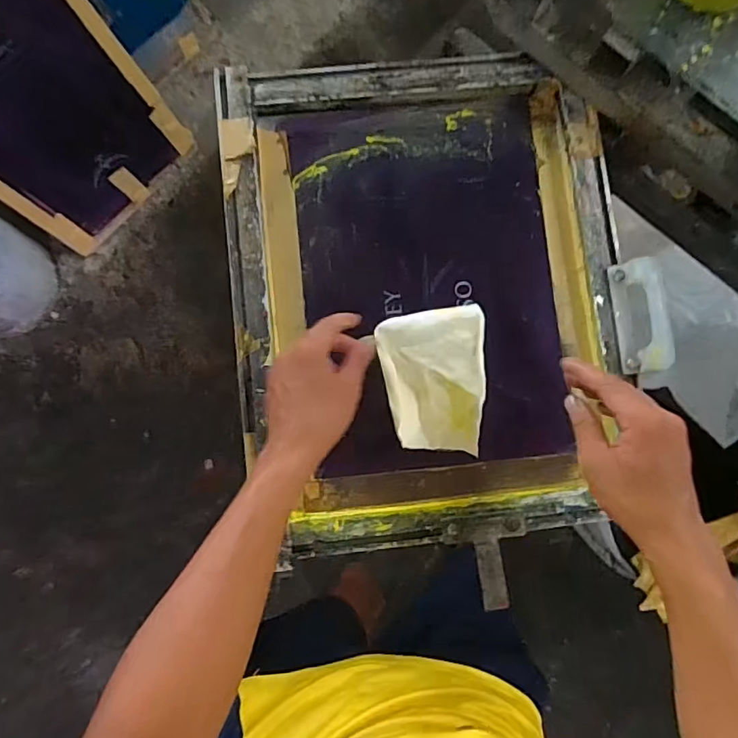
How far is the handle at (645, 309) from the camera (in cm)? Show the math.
Endpoints: (633, 258), (650, 374)
Physical span: about 12.1 cm
Apparent span = sqrt((650 - 633)^2 + (374 - 258)^2) = 117 px
Focal length: about 530 px
Distance = focal length * physical span / apparent span = 530 * 12.1 / 117 = 54.8 cm
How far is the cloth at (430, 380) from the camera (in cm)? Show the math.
Endpoints: (431, 310), (431, 451)
Physical span: about 14.4 cm
Apparent span = 451 - 310 = 141 px
Distance = focal length * physical span / apparent span = 530 * 14.4 / 141 = 54.1 cm
